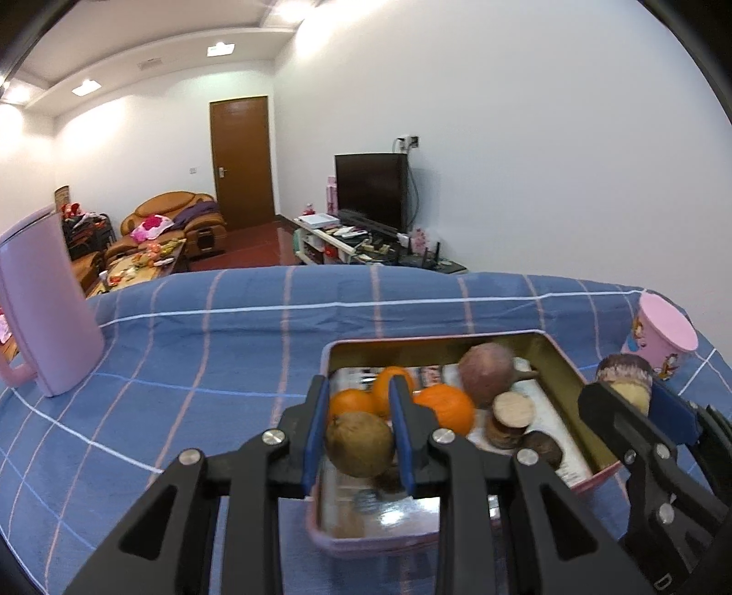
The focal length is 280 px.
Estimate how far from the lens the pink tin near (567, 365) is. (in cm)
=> 18.0
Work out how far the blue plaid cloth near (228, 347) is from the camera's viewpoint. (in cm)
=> 25.9
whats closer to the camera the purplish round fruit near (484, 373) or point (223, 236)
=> purplish round fruit near (484, 373)
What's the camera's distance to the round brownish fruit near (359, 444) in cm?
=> 9.2
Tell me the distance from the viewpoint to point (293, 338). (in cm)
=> 25.9
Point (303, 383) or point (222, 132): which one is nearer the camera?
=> point (303, 383)
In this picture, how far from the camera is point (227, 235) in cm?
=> 368.7
